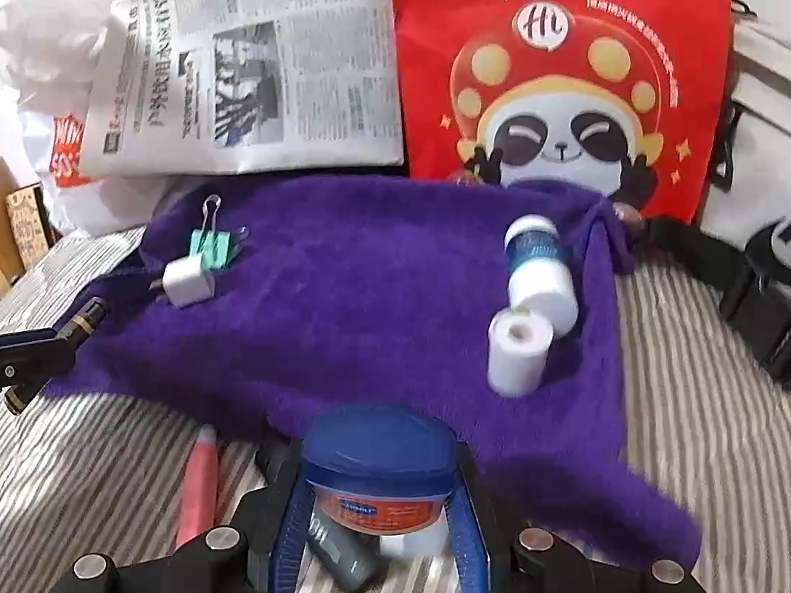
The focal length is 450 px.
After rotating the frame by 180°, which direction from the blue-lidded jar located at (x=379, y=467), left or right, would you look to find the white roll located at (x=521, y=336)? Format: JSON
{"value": "left"}
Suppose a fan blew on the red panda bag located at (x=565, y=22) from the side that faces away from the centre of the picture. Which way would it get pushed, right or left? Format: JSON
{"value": "left"}
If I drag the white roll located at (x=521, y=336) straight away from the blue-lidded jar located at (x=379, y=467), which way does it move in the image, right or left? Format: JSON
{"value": "right"}
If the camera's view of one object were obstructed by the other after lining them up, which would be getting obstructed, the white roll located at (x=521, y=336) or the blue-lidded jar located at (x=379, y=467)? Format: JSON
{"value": "the white roll"}
